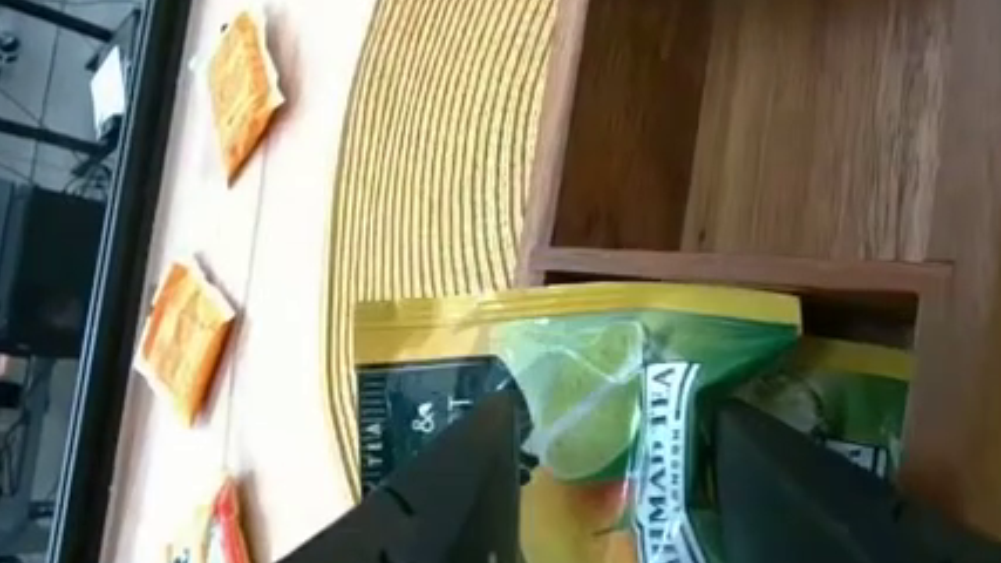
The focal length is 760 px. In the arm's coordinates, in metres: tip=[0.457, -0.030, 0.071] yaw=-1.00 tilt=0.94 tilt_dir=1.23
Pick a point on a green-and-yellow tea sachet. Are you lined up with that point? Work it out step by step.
Green-and-yellow tea sachet: at (620, 346)
Spot straight below the gripper: (637, 430)
Gap right in the image ≈ -0.002 m
Gap up in the image ≈ 0.013 m
Image right, in the arm's axes = (cos(yaw), sin(yaw)) = (cos(-1.00), sin(-1.00)) = (0.540, -0.841)
Image up, in the arm's axes = (-sin(yaw), cos(yaw)) = (0.841, 0.540)
Move = gap right · image right + gap up · image up = -0.002 · (0.540, -0.841) + 0.013 · (0.841, 0.540) = (0.010, 0.009) m
Target = tip + move = (0.457, -0.030) + (0.010, 0.009) = (0.467, -0.021) m
Distance to move = √(0.010² + 0.009²) = 0.013 m
Lined up (within 0.02 m)? 0.013 < 0.02, so yes
